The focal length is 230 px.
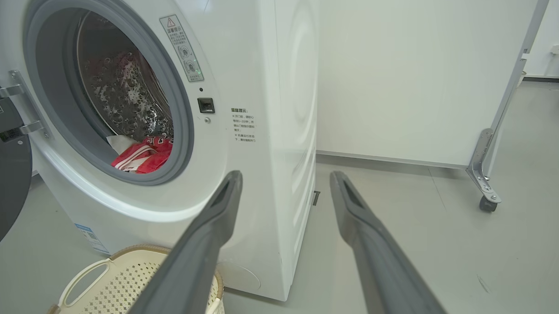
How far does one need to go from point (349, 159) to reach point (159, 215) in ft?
2.791

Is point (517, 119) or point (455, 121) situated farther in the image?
point (517, 119)

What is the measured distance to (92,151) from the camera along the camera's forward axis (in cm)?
42.6

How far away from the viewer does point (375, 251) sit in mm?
68

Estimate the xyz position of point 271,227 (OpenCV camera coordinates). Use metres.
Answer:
(-0.015, 0.115, 0.359)

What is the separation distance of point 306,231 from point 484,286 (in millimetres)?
452

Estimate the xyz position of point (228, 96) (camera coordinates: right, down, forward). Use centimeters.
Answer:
(-6.1, -7.2, 27.0)

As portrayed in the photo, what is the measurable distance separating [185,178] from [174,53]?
0.195 meters

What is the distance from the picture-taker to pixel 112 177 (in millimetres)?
433

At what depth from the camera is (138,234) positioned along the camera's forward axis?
1.578ft

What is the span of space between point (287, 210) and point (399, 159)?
2.181 feet

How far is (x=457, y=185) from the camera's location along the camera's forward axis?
0.834 meters

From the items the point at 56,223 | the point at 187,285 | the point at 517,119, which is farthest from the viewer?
the point at 517,119

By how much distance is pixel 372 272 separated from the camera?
0.063 m

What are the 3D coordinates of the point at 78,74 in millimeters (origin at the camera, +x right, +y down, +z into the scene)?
(-383, -157, 418)

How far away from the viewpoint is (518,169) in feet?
2.931

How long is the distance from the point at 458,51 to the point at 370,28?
0.270 m

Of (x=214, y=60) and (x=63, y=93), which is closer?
(x=214, y=60)

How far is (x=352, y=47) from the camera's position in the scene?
2.475ft

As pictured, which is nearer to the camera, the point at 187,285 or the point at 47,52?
the point at 187,285

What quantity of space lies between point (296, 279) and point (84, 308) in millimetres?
448

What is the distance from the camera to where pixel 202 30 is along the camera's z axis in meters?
0.248

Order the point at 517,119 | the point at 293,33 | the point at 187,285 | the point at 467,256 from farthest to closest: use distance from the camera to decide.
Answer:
1. the point at 517,119
2. the point at 467,256
3. the point at 293,33
4. the point at 187,285
